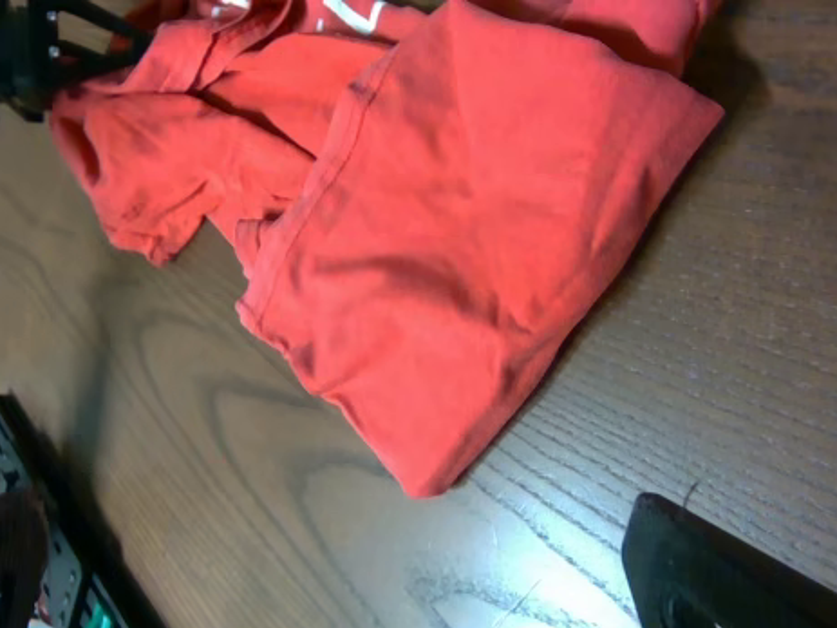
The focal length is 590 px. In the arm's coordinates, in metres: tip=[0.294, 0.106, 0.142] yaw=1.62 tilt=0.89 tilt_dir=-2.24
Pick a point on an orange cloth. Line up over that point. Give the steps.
Orange cloth: pixel (427, 178)
Where the gripper would land: (634, 459)
Gap right in the picture: about -0.068 m
Gap up in the picture: about 0.112 m
Picture right, in the arm's axes = (cos(yaw), sin(yaw)) = (cos(1.62), sin(1.62)) = (-0.049, 0.999)
Picture up, in the arm's axes = (-sin(yaw), cos(yaw)) = (-0.999, -0.049)
Move = gap right * picture right + gap up * picture up = -0.068 * (-0.049, 0.999) + 0.112 * (-0.999, -0.049) = (-0.109, -0.073) m
Target = tip + move = (0.294, 0.106) + (-0.109, -0.073) = (0.185, 0.033) m
Length of the move = sqrt((-0.109)^2 + (-0.073)^2) = 0.131 m
Lined up before moving (within 0.02 m)? 0.131 >= 0.02, so no
